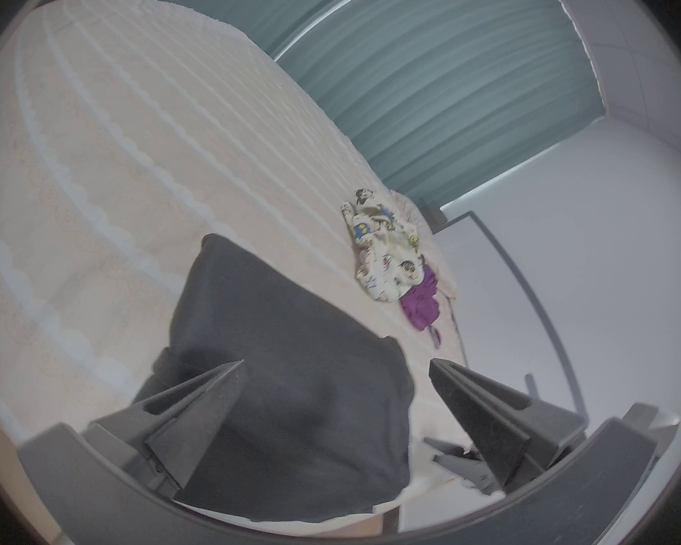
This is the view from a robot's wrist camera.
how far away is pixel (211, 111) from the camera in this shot Around 220 millimetres
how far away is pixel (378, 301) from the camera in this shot Around 381 millimetres
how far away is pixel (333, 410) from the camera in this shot Around 149 millimetres
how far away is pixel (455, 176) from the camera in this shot Around 1460 millimetres
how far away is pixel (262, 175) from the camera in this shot Around 263 millimetres
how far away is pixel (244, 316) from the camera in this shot Around 134 millimetres
